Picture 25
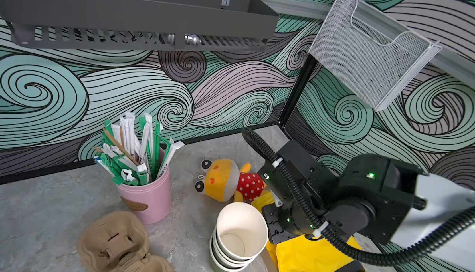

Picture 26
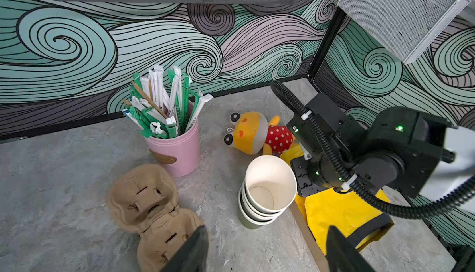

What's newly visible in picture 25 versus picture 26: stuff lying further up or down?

Up

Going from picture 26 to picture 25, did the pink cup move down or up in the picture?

Down

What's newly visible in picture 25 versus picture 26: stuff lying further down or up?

Up

